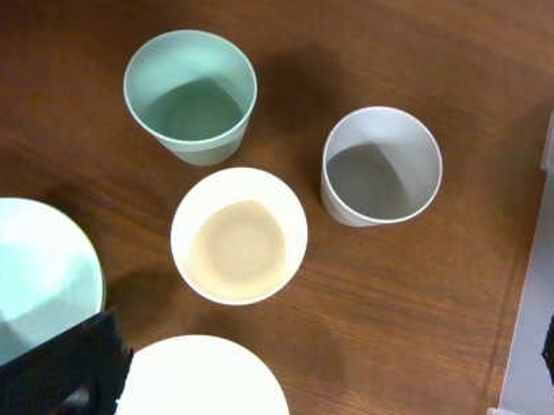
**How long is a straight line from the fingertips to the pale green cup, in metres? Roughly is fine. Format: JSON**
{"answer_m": 0.27}

